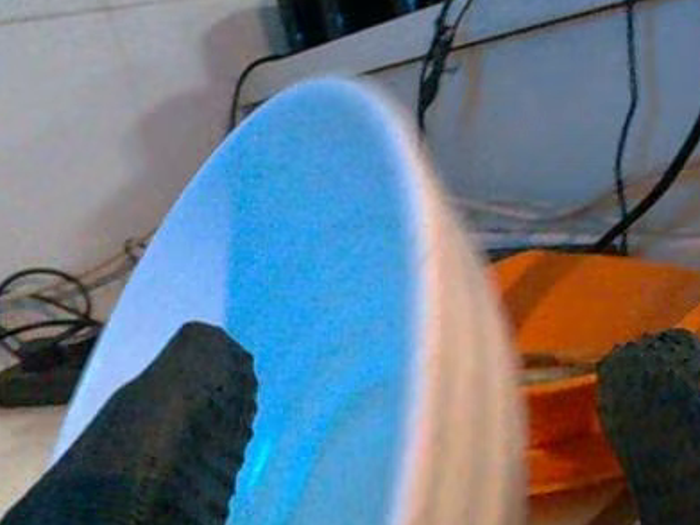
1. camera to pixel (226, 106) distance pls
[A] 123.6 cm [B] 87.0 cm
B
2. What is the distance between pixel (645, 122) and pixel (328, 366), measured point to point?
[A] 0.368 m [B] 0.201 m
A
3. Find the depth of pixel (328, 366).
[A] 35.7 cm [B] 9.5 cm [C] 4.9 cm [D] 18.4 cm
D
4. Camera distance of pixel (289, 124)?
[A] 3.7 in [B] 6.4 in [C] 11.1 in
B
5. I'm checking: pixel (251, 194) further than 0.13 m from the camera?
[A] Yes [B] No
A
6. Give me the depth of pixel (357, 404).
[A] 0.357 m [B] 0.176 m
B
